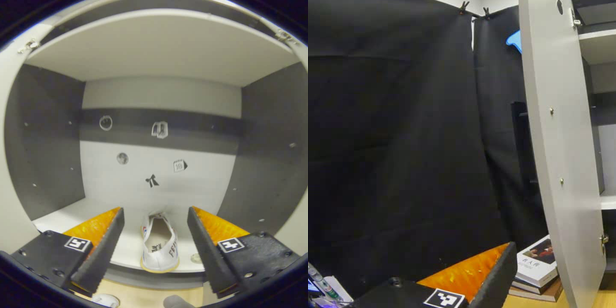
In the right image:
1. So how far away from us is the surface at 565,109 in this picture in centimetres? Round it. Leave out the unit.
26
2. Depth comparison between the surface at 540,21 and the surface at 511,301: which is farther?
surface at 511,301
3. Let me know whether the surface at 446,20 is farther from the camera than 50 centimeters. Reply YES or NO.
YES.
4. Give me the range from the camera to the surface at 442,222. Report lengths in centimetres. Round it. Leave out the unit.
83
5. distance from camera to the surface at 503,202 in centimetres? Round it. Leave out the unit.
90
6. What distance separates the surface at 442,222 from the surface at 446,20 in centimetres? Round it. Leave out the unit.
90
